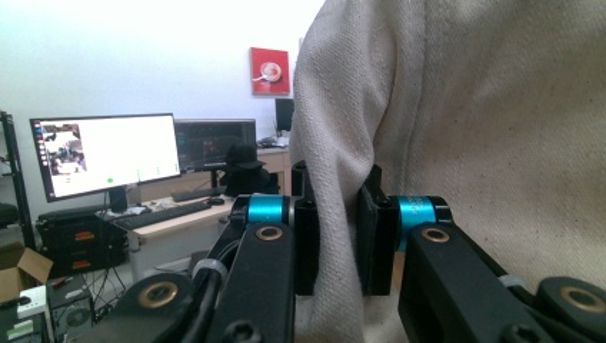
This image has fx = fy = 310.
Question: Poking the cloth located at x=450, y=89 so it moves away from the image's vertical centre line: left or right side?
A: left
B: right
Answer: A: left

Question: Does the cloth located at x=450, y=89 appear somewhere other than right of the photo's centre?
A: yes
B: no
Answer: B: no

